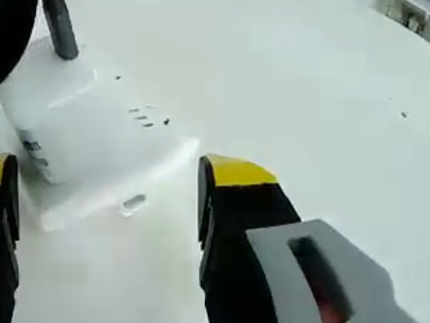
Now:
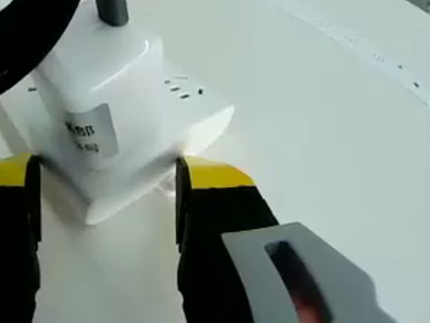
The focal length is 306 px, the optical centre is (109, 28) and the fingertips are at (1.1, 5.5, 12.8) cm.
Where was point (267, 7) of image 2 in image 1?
[260, 37]
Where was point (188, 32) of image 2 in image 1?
[176, 55]
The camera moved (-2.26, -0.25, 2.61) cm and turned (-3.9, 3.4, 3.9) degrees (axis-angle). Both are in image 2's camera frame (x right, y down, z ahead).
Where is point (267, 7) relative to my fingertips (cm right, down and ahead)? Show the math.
Match in image 1: (260, 37)
Lens distortion: too large to triangulate
Depth by eye ~ 32.0 cm
Right of the camera ~ 18.2 cm
Down from the camera ~ -2.4 cm
Offset = (right, down, depth) - fingertips = (18.2, -2.4, 32.0) - (1.1, 5.5, 12.8) = (17.1, -7.9, 19.2) cm
Between the fingers? no
